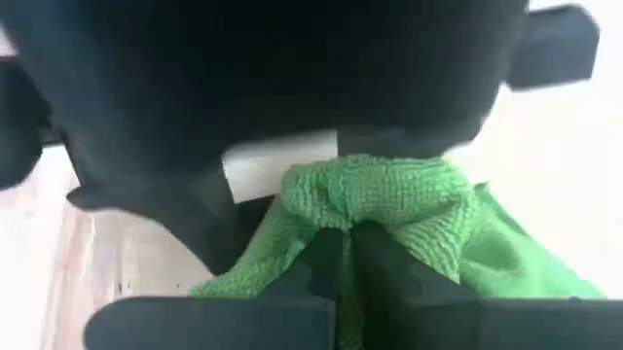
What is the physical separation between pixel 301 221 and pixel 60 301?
0.360 feet

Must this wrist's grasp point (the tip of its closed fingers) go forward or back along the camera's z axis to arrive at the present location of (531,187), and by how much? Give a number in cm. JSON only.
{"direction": "forward", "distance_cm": 3.1}

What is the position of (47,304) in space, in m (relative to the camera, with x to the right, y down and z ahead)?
(-0.109, 0.053, 0.129)

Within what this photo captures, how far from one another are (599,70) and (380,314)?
0.180 metres

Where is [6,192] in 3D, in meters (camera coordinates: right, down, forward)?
(-0.142, 0.007, 0.144)

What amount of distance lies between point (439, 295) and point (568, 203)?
12.0cm

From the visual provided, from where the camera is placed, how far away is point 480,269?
0.107 metres

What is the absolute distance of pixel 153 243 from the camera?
13.6 centimetres

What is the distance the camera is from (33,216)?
0.461 feet

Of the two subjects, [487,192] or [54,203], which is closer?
[487,192]

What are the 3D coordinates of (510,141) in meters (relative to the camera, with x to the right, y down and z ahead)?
(0.093, -0.017, 0.148)

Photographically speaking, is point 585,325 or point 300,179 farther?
point 300,179

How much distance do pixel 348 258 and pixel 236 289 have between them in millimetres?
35

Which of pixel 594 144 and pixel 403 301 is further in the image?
pixel 594 144

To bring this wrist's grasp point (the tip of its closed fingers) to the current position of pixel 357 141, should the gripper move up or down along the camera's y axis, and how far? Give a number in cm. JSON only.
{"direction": "up", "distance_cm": 3.0}

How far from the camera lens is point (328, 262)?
2.82 inches

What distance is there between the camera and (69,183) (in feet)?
0.478

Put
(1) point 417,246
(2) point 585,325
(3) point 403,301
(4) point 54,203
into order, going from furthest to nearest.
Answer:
(4) point 54,203
(1) point 417,246
(3) point 403,301
(2) point 585,325

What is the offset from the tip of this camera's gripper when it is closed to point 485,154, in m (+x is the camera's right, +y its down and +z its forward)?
(0.070, -0.029, 0.037)

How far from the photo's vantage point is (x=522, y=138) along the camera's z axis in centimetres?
14.8

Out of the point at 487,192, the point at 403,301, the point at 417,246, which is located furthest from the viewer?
the point at 487,192

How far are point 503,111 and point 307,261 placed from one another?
13.5cm

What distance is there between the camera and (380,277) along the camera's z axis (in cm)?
6.9

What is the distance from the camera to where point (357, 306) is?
0.089 meters

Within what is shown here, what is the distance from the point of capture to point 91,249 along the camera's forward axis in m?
0.136

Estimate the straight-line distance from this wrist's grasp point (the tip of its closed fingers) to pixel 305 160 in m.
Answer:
0.048

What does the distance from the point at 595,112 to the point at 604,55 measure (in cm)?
3.6
